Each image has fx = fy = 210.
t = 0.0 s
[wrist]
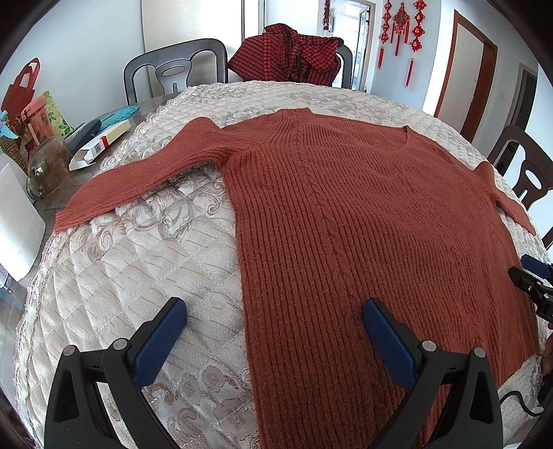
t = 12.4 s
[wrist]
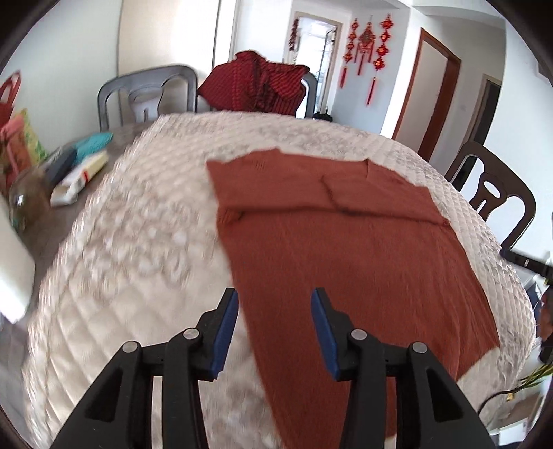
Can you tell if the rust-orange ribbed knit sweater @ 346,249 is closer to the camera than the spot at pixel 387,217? yes
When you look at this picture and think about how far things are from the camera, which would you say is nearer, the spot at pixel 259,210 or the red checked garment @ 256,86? the spot at pixel 259,210
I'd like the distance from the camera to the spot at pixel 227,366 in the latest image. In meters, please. ~0.119 m
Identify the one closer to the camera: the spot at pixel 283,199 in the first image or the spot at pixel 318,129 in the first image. the spot at pixel 283,199 in the first image
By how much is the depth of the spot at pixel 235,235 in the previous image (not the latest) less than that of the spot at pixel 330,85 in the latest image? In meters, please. 2.587 m
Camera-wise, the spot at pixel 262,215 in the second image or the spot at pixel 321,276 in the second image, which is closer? the spot at pixel 321,276 in the second image
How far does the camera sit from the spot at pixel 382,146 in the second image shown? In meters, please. ~0.499 m
